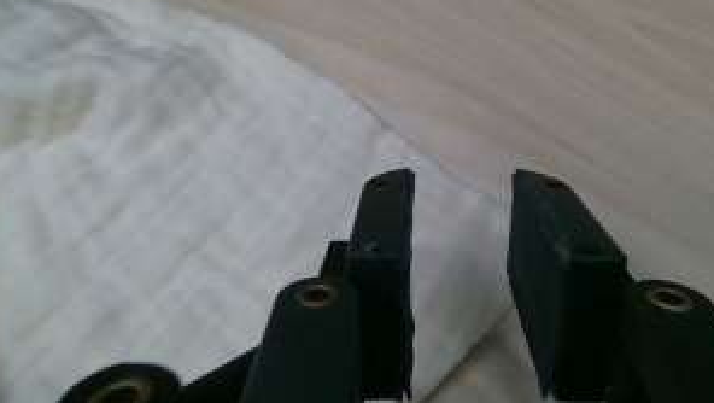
Question: Need depth of pixel (553, 30) from the camera.
Answer: Around 16.4 centimeters.

Question: Quick one: how much further out is pixel (396, 201) than pixel (633, 377)?
Answer: Around 2.5 centimeters.

Question: Pixel (271, 6) — depth?
Answer: Around 18.6 centimeters.

Question: Quick one: depth of pixel (206, 148)?
Answer: Around 16.1 centimeters.

